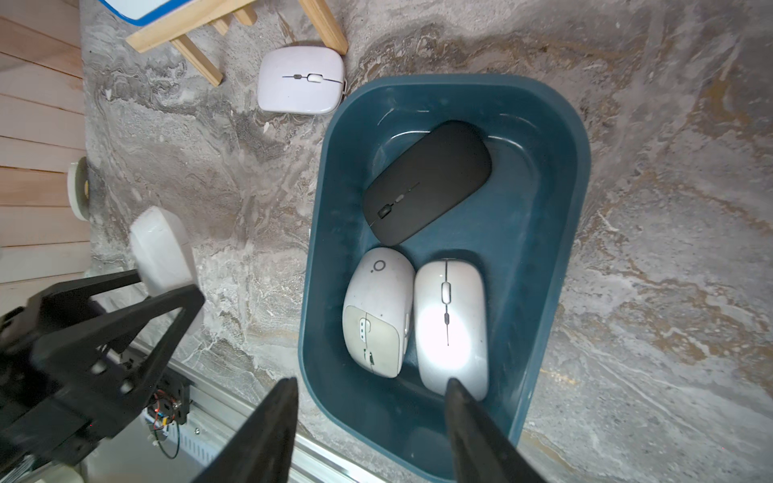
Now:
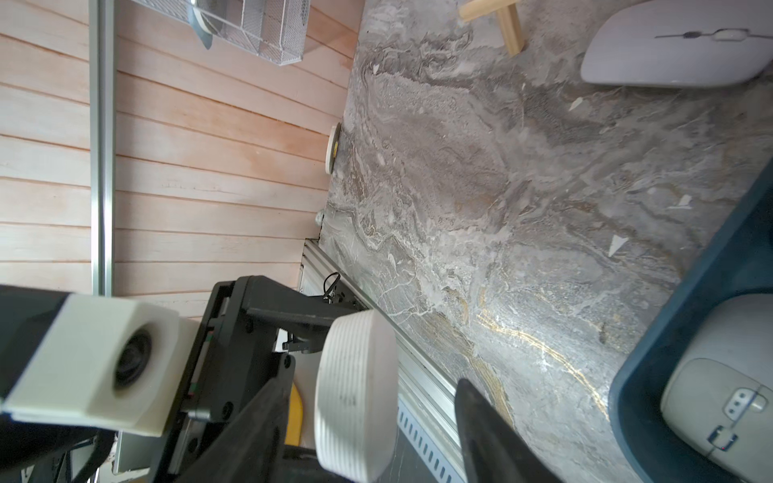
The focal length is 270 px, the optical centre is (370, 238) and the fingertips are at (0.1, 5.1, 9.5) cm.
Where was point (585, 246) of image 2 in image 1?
[296, 242]
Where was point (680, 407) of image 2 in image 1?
[351, 345]
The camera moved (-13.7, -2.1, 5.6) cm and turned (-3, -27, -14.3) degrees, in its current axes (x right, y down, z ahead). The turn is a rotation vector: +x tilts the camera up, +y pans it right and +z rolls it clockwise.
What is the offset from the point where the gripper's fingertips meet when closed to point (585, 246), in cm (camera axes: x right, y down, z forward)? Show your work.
Same point in image 1: (296, 242)
Lens distortion: small
With the camera's turn undone = (296, 242) rotated by (3, 27, 14.3) degrees = (428, 226)
Parallax in x = 428 - 585 = -157 px
Pixels from centre = 428 - 370 = 58 px
Depth = (focal length · move right - pixels from centre · move ahead) / parallax = (270 · (-13.7) - 58 · 5.6) / (-157) = (-3699 - 324.8) / (-157) = -4023.8 / (-157) = 25.6 cm
Right of the camera = (x - centre x) · depth / focal length = (585 - 370) · 25.6 / 270 = 20.4 cm
Down from the camera = (y - centre y) · depth / focal length = (246 - 238) · 25.6 / 270 = 0.8 cm
From the fingertips = (right, down, depth) - fingertips = (20.4, 0.8, 25.6) - (0.1, 5.1, 9.5) = (20.3, -4.3, 16.1) cm
Between the fingers? no
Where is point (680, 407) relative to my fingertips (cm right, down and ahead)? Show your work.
Same point in image 1: (351, 345)
Lens distortion: small
With the camera's turn undone = (351, 345) rotated by (3, 27, 14.3) degrees = (456, 343)
Parallax in x = 456 - 680 = -224 px
Pixels from centre = 456 - 370 = 86 px
Depth = (focal length · move right - pixels from centre · move ahead) / parallax = (270 · (-13.7) - 86 · 5.6) / (-224) = (-3699 - 481.6) / (-224) = -4180.6 / (-224) = 18.7 cm
Right of the camera ≈ 21.5 cm
Down from the camera ≈ 10.9 cm
From the fingertips = (right, down, depth) - fingertips = (21.5, 10.9, 18.7) - (0.1, 5.1, 9.5) = (21.4, 5.8, 9.2) cm
Between the fingers? no
